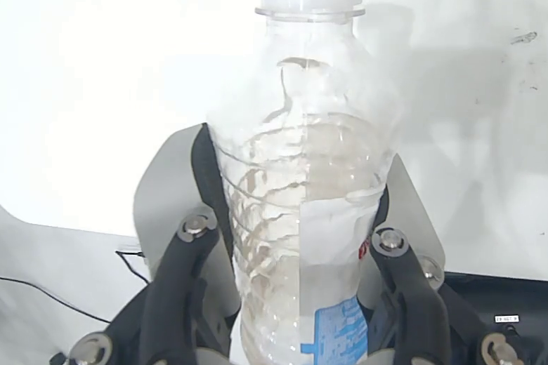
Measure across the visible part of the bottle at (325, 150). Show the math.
True size ≈ 5.3 cm
Opposite edges: (211, 134), (391, 160)
Apparent size = √((391 - 211)² + (160 - 134)²) = 182 px
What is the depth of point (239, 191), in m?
0.098
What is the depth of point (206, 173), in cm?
10.1
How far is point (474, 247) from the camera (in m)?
0.214
